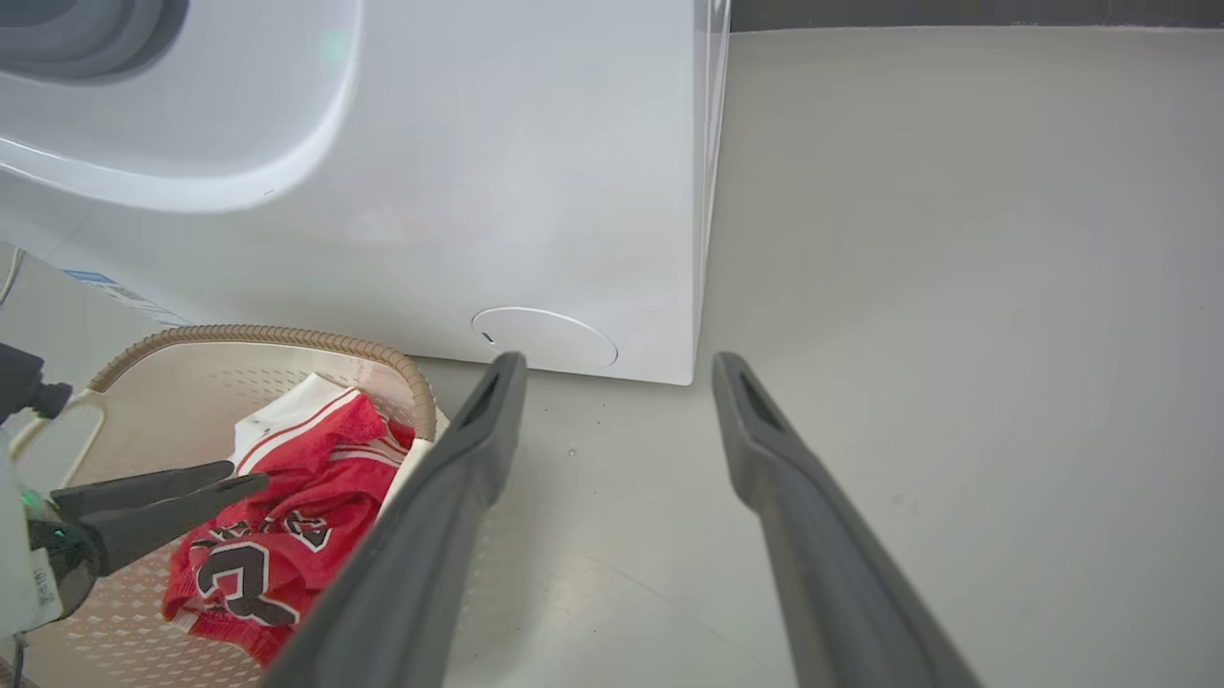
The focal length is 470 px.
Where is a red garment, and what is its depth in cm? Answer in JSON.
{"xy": [256, 562], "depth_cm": 28.1}
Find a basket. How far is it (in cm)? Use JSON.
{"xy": [197, 376], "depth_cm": 38.0}
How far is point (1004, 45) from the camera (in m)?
0.581
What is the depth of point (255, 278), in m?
0.359
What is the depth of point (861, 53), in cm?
62.1
